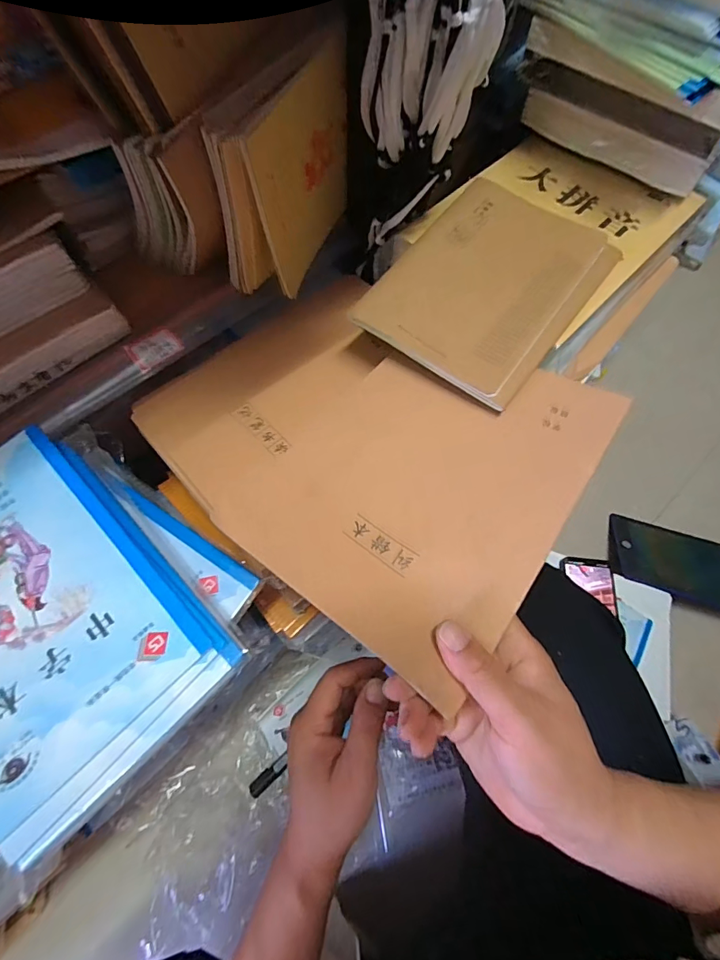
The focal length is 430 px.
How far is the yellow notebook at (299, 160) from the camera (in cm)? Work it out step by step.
Edges: (340, 21), (288, 297)
True size ≈ 21.7 cm
Size in pixels = √((340 - 288)² + (297 - 21)²) = 281 px
Depth = focal length · true size / size in pixels = 430 · 21.7 / 281 = 33.2 cm
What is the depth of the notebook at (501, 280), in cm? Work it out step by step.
Edges: (544, 209), (422, 367)
True size ≈ 16.7 cm
Size in pixels = √((544 - 422)² + (367 - 209)²) = 200 px
Depth = focal length · true size / size in pixels = 430 · 16.7 / 200 = 35.9 cm
